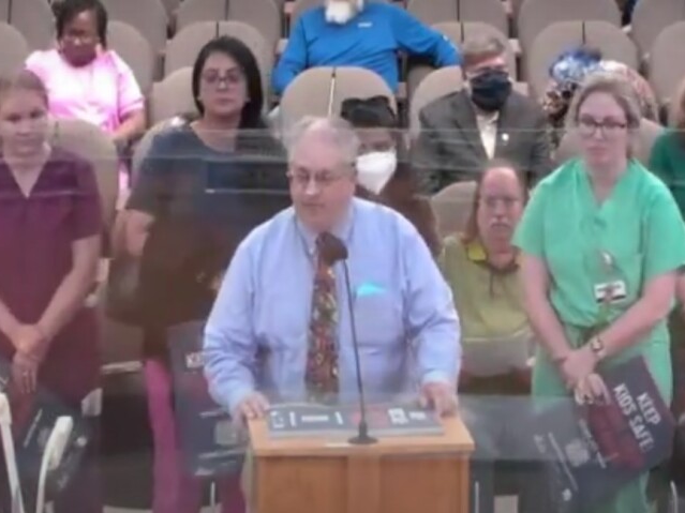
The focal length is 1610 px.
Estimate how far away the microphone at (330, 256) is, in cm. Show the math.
Edge pixels: (328, 232), (364, 444)
True size across the line of sight ≈ 39.5 cm
Size in the image = √((364 - 328)² + (444 - 232)²) = 215 px
Depth = focal length × true size / size in the image = 1610 × 39.5 / 215 = 295.8 cm
